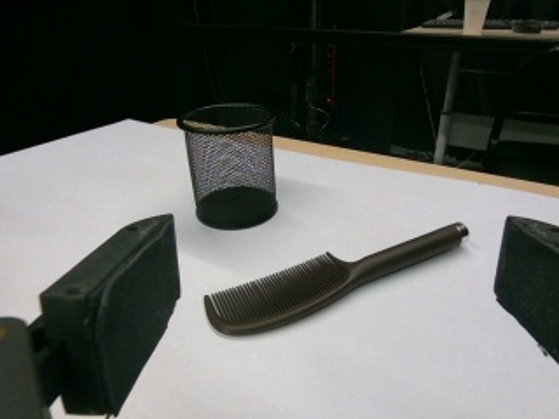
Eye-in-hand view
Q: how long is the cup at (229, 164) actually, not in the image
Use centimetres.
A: 12.4cm
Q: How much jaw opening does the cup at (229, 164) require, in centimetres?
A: 7.4cm
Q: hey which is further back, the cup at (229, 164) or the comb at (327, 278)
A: the cup
